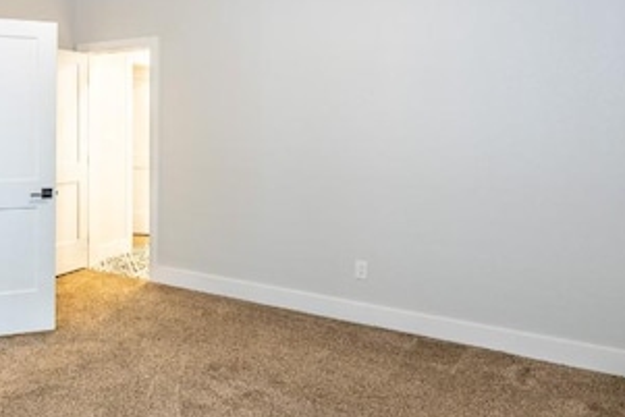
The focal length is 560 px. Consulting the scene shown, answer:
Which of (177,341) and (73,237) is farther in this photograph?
(73,237)

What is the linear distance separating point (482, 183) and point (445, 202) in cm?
25

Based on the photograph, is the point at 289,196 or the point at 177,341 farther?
the point at 289,196

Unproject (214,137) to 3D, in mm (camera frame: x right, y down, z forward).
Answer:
(-813, -579, 4500)

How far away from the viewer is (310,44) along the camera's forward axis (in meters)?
4.13

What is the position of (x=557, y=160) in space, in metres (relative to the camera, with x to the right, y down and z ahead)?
(1.38, -0.31, 3.71)

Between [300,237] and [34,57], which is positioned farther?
[300,237]

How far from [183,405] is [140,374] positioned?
42 cm

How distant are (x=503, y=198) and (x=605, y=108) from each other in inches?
29.1

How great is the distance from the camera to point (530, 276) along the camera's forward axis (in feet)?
12.7

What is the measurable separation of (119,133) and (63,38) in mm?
1115

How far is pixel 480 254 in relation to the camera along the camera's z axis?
3.94m

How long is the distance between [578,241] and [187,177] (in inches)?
107

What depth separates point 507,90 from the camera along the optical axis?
374 centimetres

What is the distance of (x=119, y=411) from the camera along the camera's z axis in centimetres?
272

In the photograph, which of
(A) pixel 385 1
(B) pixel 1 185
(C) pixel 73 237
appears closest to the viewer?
(B) pixel 1 185

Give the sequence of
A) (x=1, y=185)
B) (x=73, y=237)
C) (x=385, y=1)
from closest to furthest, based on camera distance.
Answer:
1. (x=1, y=185)
2. (x=385, y=1)
3. (x=73, y=237)

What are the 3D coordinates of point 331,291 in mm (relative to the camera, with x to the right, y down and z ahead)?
(83, 575, 4323)

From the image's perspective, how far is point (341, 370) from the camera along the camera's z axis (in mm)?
3450

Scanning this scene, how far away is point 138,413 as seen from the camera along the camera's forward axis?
273 cm

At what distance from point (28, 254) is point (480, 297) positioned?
2.92 m

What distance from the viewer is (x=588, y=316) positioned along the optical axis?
378 cm

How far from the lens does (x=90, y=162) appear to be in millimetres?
5037
